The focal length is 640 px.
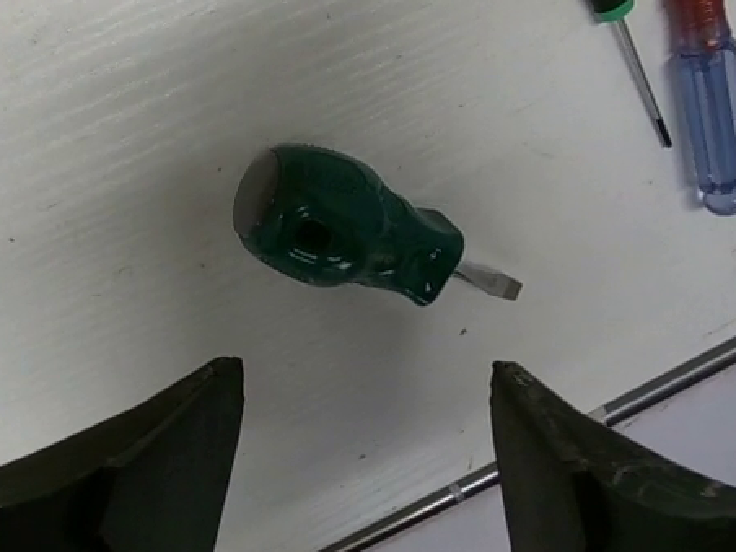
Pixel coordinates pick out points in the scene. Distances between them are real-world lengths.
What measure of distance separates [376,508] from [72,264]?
14.6 centimetres

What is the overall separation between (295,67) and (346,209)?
4.1 centimetres

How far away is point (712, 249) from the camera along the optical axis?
229mm

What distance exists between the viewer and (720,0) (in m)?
0.174

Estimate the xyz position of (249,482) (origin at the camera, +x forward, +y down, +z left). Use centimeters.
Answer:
(22.4, 7.3, 4.2)

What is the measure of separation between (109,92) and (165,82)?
0.013m

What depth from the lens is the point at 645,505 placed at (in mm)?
63

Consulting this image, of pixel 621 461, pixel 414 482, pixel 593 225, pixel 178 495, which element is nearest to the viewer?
pixel 621 461

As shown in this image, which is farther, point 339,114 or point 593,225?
point 593,225

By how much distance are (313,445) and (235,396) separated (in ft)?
0.283

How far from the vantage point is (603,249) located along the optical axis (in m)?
0.216

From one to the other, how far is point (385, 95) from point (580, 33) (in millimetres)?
58

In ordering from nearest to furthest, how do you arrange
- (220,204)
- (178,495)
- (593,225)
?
(178,495) < (220,204) < (593,225)

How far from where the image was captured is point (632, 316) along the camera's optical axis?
0.770 feet

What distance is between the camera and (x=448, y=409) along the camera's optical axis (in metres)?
0.233

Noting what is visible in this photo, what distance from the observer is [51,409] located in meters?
0.191

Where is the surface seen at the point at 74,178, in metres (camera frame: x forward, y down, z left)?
(0.163, -0.024, 0.074)

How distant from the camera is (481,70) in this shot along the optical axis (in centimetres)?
17.6

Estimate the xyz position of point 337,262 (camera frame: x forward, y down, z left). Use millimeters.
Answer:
(156, -3, 7)

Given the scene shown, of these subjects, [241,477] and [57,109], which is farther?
[241,477]

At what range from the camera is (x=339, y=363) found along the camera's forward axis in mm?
210

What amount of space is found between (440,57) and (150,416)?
11.9 cm

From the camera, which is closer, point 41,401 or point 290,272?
point 290,272
